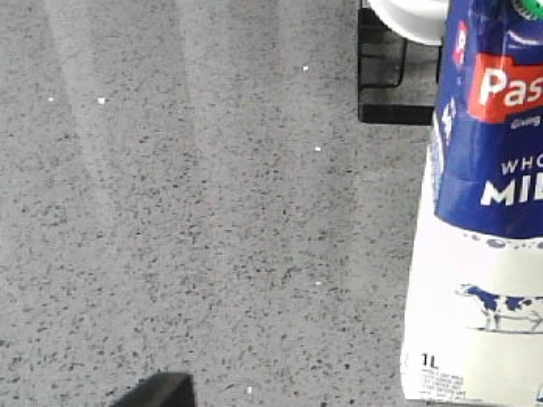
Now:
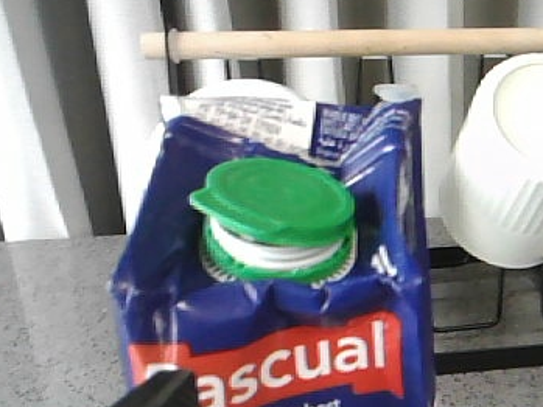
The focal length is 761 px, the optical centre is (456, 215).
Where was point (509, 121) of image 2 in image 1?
out of view
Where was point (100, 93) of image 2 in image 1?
out of view
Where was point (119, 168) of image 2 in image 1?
out of view
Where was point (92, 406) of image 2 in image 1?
[281, 109]
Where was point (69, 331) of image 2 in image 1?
[248, 46]
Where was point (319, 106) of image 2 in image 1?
out of view
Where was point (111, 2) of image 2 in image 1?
out of view
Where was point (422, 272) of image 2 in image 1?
out of view
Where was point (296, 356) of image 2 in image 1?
out of view
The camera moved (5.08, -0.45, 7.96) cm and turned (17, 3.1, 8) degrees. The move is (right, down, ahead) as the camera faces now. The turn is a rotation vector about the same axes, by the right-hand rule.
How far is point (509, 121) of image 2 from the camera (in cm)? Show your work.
Same point in image 1: out of view, so can't triangulate
Estimated depth: about 35.5 cm
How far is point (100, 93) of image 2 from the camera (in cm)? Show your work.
Same point in image 1: out of view, so can't triangulate
Estimated depth: about 55.4 cm
